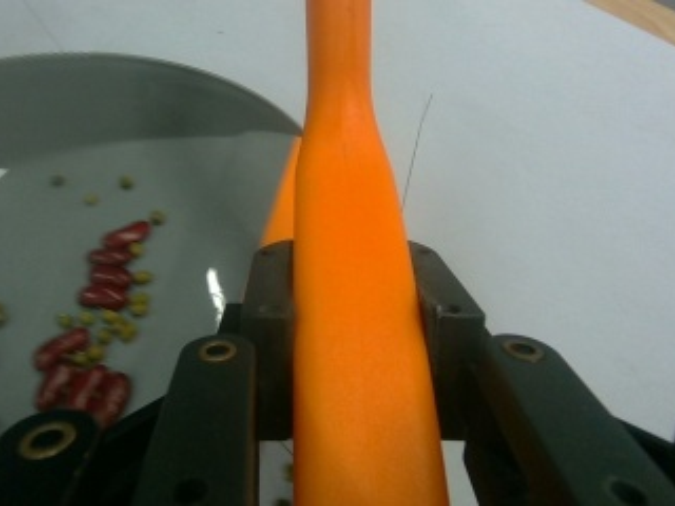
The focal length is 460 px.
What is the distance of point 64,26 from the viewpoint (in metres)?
0.231

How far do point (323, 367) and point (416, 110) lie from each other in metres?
0.177

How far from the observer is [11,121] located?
6.47 inches

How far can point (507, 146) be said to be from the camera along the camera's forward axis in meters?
0.217

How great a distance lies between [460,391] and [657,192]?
0.607 feet

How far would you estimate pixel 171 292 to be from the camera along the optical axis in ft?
0.502

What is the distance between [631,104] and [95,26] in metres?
0.285

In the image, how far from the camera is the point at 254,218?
0.175m

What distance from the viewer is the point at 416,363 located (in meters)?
0.077

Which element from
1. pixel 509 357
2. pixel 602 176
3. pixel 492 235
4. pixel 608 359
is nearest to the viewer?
pixel 509 357

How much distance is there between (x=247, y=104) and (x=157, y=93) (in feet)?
0.128

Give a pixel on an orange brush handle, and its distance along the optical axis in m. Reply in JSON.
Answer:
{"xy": [351, 262], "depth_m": 0.087}

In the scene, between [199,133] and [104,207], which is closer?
[104,207]

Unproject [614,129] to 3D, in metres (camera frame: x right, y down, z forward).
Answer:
(0.135, -0.061, 0.235)

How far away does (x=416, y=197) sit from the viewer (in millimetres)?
192

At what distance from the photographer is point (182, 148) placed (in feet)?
0.626

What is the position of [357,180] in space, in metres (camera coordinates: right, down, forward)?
(0.004, -0.015, 0.098)

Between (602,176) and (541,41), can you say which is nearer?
(602,176)
